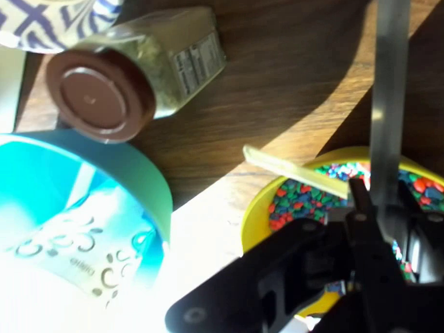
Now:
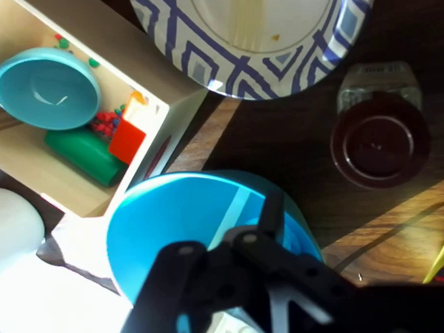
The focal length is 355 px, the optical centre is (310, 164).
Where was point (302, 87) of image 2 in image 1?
[86, 36]
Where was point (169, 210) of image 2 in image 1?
[23, 167]
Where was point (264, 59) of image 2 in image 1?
[62, 8]
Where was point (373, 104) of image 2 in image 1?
[73, 58]
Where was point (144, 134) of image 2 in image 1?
out of view
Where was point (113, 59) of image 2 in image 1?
out of view
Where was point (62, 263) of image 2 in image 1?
out of view
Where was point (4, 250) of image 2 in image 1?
out of view
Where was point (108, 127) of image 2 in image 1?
out of view
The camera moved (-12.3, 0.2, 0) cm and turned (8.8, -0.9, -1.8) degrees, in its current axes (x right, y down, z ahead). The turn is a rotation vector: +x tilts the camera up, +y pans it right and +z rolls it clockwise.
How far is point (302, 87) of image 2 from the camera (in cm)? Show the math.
Match in image 1: (86, 36)
Lens distortion: small
Corrected for the turn = (86, 36) rotated by (-8.8, 0.9, 1.8) degrees = (106, 89)
Disparity in x = 106 - 302 = -196 px
Pixels from centre = 106 - 310 = -204 px
Depth = (focal length * move right - pixels from centre * move ahead) / disparity = (355 * (-12.3) - (-204) * 0) / (-196) = (-4366.5 - 0) / (-196) = -4366.5 / (-196) = 22.3 cm
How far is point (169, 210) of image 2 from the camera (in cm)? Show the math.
Match in image 1: (23, 167)
Lens distortion: small
Corrected for the turn = (23, 167) rotated by (-8.8, 0.9, 1.8) degrees = (28, 213)
Disparity in x = 28 - 169 = -141 px
Pixels from centre = 28 - 310 = -282 px
Depth = (focal length * move right - pixels from centre * move ahead) / disparity = (355 * (-12.3) - (-282) * 0) / (-141) = (-4366.5 - 0) / (-141) = -4366.5 / (-141) = 31.0 cm
